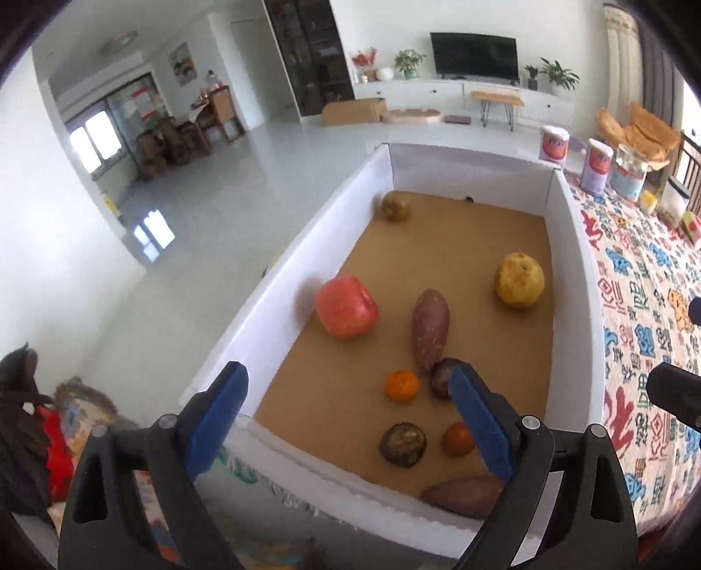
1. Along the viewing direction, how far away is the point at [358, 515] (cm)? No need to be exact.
Roughly 11 cm.
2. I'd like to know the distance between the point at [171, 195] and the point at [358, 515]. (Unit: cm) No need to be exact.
Roughly 333 cm.
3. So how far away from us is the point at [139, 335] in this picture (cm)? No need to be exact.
Roughly 120 cm.
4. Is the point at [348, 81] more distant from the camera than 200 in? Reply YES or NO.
NO.
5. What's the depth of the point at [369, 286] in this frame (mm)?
Roughly 350 mm.
